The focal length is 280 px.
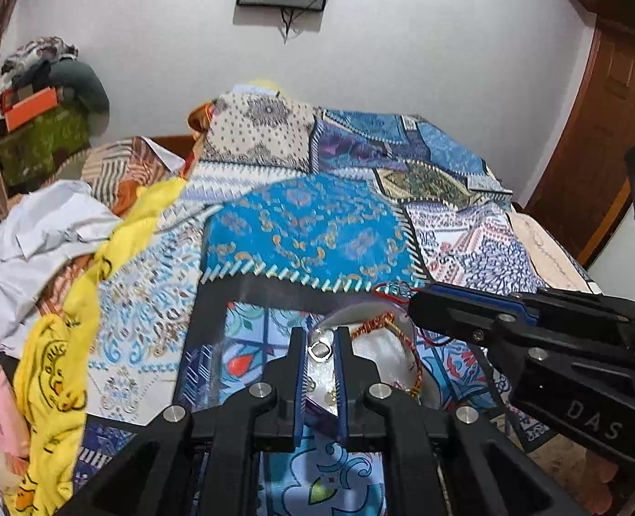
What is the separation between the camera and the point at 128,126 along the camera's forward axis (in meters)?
1.16

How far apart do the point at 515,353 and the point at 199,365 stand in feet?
0.58

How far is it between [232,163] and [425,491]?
1.784 ft

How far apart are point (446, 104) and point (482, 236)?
148.5cm

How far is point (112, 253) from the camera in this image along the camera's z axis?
0.29 meters

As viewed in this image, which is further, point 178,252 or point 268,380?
point 178,252

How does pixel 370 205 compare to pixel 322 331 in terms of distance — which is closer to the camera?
pixel 322 331

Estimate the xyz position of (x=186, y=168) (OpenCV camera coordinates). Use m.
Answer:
(-0.283, -0.194, 0.539)

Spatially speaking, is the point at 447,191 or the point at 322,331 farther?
the point at 447,191

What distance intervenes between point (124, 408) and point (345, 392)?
19.5 centimetres

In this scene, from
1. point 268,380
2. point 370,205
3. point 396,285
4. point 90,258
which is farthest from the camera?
point 90,258

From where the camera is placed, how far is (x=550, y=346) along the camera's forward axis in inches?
2.59

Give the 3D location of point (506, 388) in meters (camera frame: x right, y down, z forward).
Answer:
(0.133, 0.091, 0.150)

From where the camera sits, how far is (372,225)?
30.6 centimetres

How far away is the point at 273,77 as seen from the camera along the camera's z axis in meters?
1.18

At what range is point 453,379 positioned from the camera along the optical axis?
0.17 meters

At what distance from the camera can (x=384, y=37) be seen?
41.86 inches

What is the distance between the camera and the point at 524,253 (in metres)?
0.26

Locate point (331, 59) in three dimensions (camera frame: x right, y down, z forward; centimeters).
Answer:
(6.4, -98.6, 114.5)

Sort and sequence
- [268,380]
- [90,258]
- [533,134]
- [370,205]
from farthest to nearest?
[533,134] → [90,258] → [370,205] → [268,380]

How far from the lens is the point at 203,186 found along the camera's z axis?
0.46 metres

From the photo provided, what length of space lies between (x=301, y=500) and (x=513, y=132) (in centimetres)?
219.4

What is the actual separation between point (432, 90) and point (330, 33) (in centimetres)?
65.0
